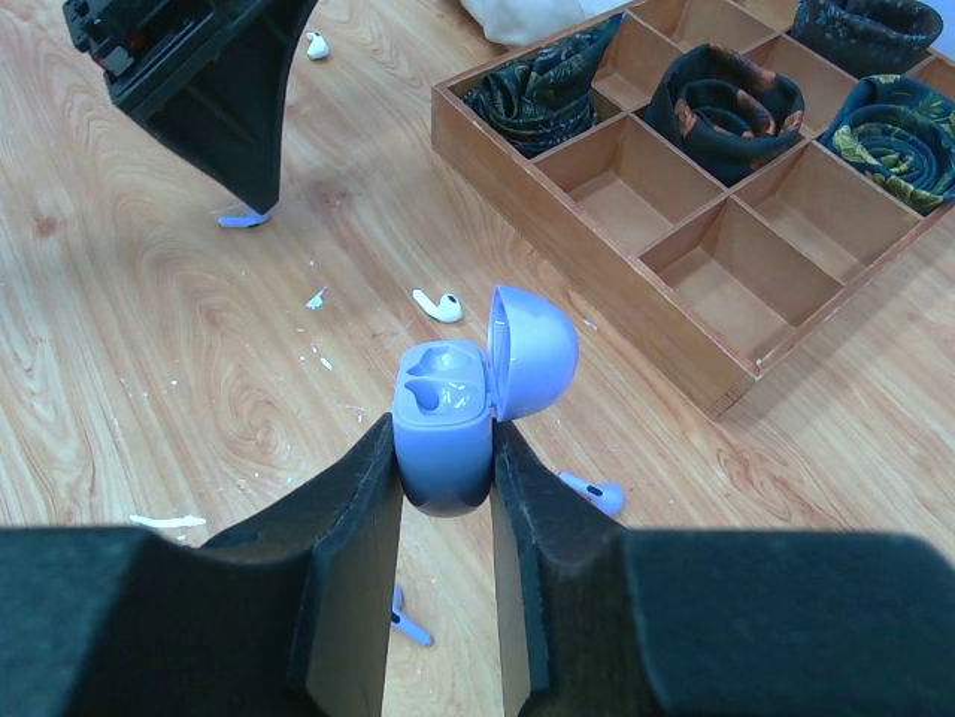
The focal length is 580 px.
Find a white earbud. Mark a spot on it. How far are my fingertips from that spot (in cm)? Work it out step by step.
Where the fingertips would meet: at (447, 431), depth ≈ 14.9 cm
White earbud: at (449, 312), depth ≈ 33.0 cm
Forward = object depth - fingertip depth = 33.0 - 14.9 = 18.1 cm
Right of the fingertips ≈ -0.7 cm
Down from the fingertips ≈ -4.3 cm
Straight-line distance = √(forward² + right² + down²) = √(18.1² + (-0.7)² + (-4.3)²) = 18.6 cm
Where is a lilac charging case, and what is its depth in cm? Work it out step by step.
Location: (455, 387)
Opposite edges: (402, 483), (540, 297)
Span in the image = √((540 - 402)² + (483 - 297)²) = 232 px
True span ≈ 4.8 cm
Distance = focal length × true span / span in the image = 580 × 4.8 / 232 = 12.0 cm
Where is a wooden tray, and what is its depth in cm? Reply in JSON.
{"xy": [718, 277], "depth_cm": 36.2}
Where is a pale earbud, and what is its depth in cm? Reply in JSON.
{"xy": [409, 631], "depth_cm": 24.5}
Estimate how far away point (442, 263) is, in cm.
35.6
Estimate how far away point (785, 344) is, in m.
0.285
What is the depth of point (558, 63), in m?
0.345
